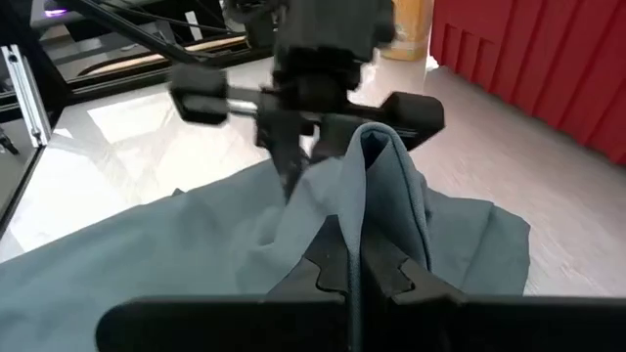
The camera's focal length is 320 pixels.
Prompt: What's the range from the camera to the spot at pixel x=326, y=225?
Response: approx. 94mm

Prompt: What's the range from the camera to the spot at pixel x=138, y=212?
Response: approx. 288mm

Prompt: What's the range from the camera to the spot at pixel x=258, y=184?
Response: approx. 310mm

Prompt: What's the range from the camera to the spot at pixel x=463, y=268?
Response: approx. 239mm

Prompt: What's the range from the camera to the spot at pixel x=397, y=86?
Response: approx. 470mm

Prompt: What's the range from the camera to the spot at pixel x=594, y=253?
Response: approx. 251mm

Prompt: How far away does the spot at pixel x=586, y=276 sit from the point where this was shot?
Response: approx. 239mm

